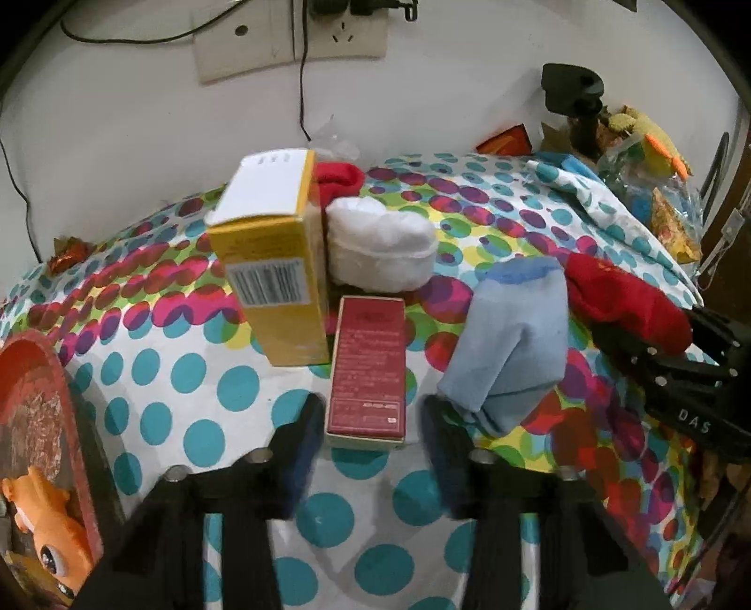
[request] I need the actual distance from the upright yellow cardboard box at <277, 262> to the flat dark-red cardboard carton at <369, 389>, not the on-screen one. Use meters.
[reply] 0.054
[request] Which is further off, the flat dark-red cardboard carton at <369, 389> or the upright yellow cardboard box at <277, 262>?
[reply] flat dark-red cardboard carton
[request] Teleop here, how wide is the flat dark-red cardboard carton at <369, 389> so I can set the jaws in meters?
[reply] 0.028
